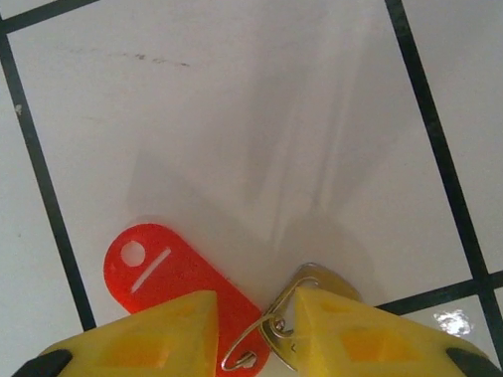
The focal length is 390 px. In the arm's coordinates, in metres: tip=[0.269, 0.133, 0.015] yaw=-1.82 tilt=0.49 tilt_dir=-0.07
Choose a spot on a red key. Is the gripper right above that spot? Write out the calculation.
Red key: pixel (153, 269)
Where the gripper would land: (257, 302)
Offset right in the image ≈ -0.026 m
Offset up in the image ≈ 0.009 m
Image right, in the arm's axes = (cos(yaw), sin(yaw)) = (cos(-1.82), sin(-1.82)) = (-0.247, -0.969)
Image up, in the arm's axes = (-sin(yaw), cos(yaw)) = (0.969, -0.247)
Move = offset right × image right + offset up × image up = -0.026 × (-0.247, -0.969) + 0.009 × (0.969, -0.247) = (0.015, 0.023) m
New position = tip + move = (0.269, 0.133) + (0.015, 0.023) = (0.284, 0.156) m
Distance to move = √(0.015² + 0.023²) = 0.027 m
Lined up (within 0.02 m)? 0.027 ≥ 0.02, so no
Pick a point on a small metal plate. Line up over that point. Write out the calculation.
Small metal plate: pixel (314, 275)
Where the gripper would land: (257, 302)
Offset right in the image ≈ 0.015 m
Offset up in the image ≈ 0.007 m
Image right, in the arm's axes = (cos(yaw), sin(yaw)) = (cos(-1.82), sin(-1.82)) = (-0.247, -0.969)
Image up, in the arm's axes = (-sin(yaw), cos(yaw)) = (0.969, -0.247)
Move = offset right × image right + offset up × image up = 0.015 × (-0.247, -0.969) + 0.007 × (0.969, -0.247) = (0.003, -0.016) m
New position = tip + move = (0.269, 0.133) + (0.003, -0.016) = (0.272, 0.117) m
Distance to move = √(0.003² + (-0.016)²) = 0.016 m
Lined up before the move (within 0.02 m)? 0.016 < 0.02, so yes
